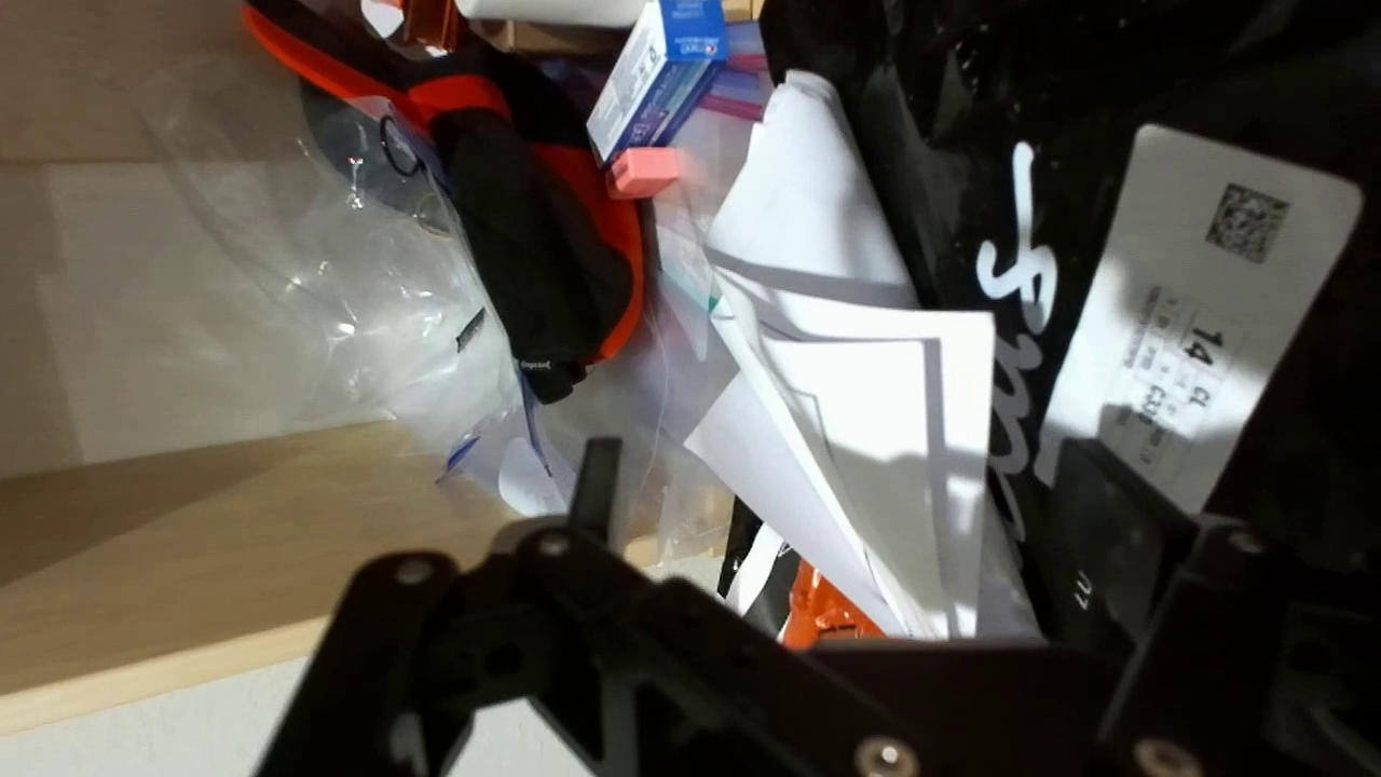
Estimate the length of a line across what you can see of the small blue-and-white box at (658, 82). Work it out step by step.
Real size ≈ 4.1 cm
Edges: (619, 59), (697, 105)
Apparent size = √((697 - 619)² + (105 - 59)²) = 91 px
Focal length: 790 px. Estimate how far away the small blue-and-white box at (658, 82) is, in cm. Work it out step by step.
Depth = focal length × real size / apparent size = 790 × 4.1 / 91 = 35.6 cm
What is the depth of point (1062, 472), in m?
0.157
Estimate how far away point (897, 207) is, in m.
0.255
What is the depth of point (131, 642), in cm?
34.3
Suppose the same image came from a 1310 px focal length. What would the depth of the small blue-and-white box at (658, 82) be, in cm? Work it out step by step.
Depth = focal length × real size / apparent size = 1310 × 4.1 / 91 = 59.0 cm
